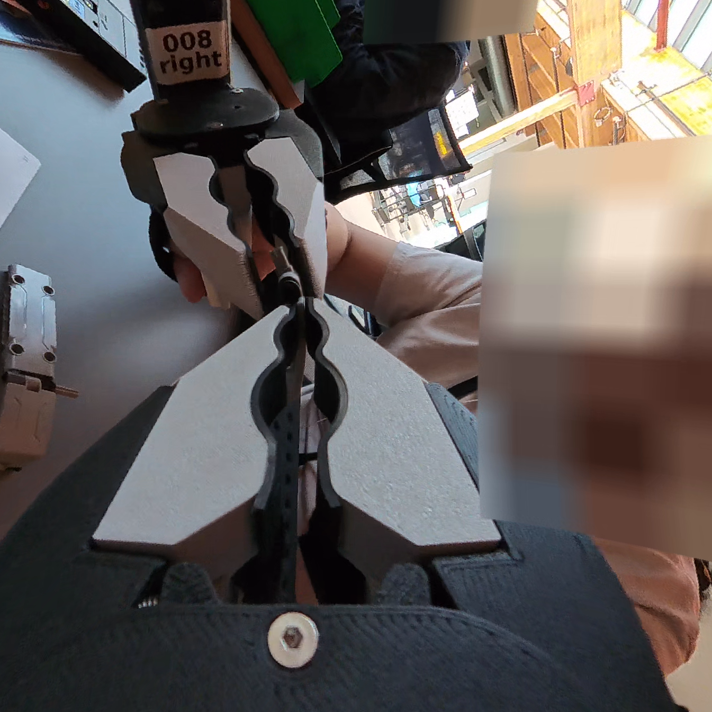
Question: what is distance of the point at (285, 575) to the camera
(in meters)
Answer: approximately 0.343 m

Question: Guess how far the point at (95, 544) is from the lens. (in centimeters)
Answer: approximately 6.1 cm

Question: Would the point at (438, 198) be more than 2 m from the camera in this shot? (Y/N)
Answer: Y

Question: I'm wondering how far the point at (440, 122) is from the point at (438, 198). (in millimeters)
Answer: approximately 3487 mm

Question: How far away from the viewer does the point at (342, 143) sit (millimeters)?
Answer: approximately 1127 mm

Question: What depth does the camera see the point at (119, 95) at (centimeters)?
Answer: approximately 35.1 cm

